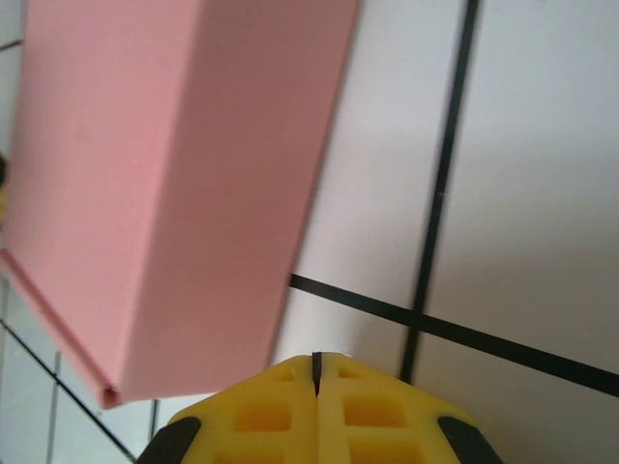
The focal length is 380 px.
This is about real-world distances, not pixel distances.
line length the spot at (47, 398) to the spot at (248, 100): 23.6 centimetres
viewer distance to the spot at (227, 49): 8.1 centimetres
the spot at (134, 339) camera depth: 8.9 centimetres
